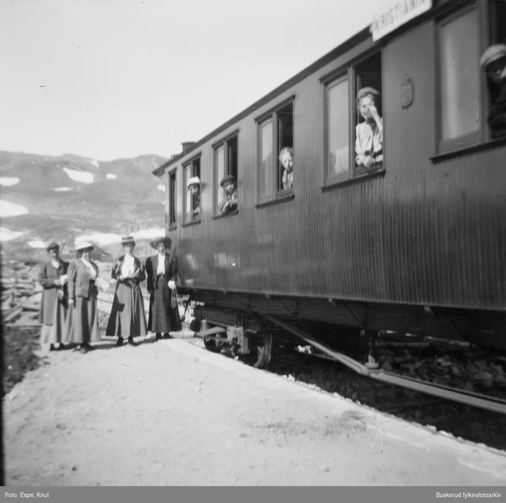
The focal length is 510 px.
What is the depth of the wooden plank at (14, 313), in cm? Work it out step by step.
Opposite edges: (20, 306), (5, 322)
Actual size ≈ 22.1 cm
Size in pixels = √((20 - 5)² + (322 - 306)²) = 22 px
Distance from the camera = focal length · actual size / size in pixels = 510 · 22.1 / 22 = 512.3 cm
